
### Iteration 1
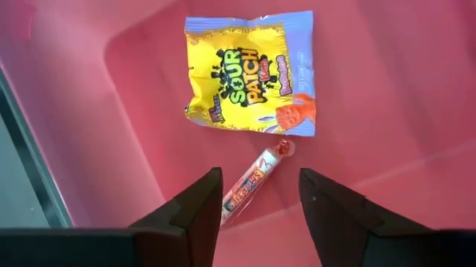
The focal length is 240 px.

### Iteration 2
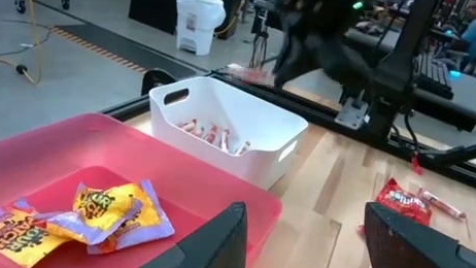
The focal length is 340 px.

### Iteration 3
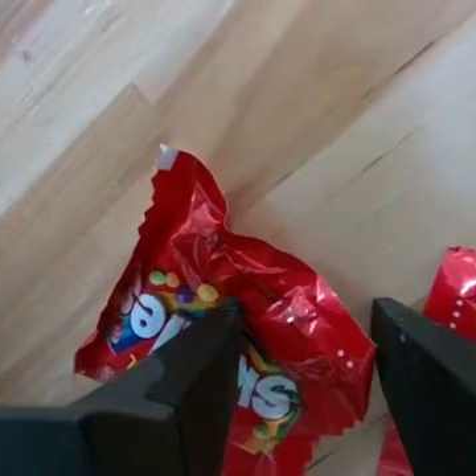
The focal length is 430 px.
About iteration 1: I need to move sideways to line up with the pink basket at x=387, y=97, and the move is 8 cm right.
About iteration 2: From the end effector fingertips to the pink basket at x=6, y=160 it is 34 cm.
